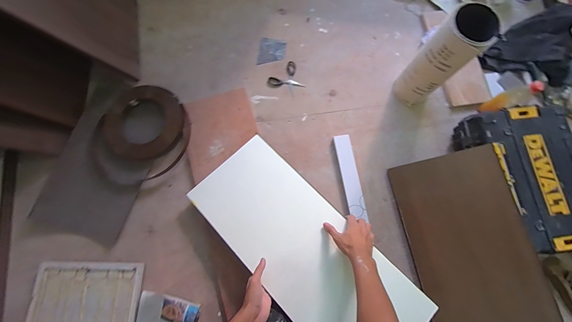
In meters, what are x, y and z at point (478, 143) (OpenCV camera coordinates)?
(0.587, -0.053, 0.762)

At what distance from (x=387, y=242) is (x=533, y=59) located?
2.840 ft

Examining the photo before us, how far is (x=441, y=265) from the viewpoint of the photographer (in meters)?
0.731

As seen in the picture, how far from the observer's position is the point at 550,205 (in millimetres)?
704

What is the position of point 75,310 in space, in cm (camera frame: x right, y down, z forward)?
(-61.8, 43.8, 73.4)

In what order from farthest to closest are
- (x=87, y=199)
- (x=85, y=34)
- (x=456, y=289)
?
(x=85, y=34) > (x=87, y=199) > (x=456, y=289)

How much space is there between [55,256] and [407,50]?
4.523 ft

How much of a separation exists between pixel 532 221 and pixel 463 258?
0.712 ft

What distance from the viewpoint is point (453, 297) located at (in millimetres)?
714

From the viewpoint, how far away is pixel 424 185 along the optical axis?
29.89 inches

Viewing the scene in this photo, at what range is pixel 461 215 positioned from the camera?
702mm

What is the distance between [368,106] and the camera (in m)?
0.883

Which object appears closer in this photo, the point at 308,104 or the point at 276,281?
the point at 276,281

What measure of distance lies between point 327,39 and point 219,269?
35.06 inches

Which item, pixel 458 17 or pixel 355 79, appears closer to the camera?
pixel 458 17

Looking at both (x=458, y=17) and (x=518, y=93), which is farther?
(x=518, y=93)

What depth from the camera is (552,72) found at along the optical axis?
2.973ft

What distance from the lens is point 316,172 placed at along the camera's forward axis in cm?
83.3

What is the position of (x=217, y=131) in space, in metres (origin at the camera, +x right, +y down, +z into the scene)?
(-0.229, -0.099, 0.839)

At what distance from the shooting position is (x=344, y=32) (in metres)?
0.963

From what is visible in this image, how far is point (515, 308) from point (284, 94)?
90.0 centimetres

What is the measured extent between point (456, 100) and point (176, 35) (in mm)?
1040

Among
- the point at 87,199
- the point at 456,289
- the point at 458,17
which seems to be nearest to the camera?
the point at 458,17
